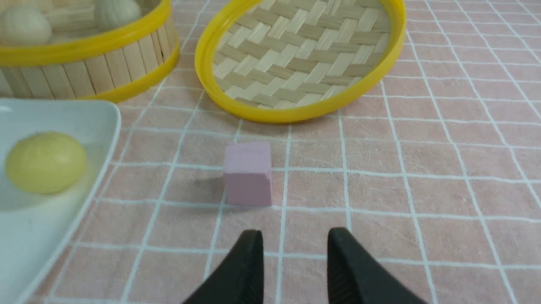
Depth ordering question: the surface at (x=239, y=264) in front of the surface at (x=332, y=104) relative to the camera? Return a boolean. true
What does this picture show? Two dark gripper fingers point toward a small purple block on a checked surface, with yellow-rimmed woven containers and a white dish holding a yellowish-green item nearby.
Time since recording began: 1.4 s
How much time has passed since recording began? 1.4 s have passed since recording began.
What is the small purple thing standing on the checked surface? It looks like a small plain block.
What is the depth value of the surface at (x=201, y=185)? 311 millimetres
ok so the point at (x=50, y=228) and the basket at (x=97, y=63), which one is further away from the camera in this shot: the basket
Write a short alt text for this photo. A gripper reaches over a checked tabletop with woven containers, a white dish and a small block.
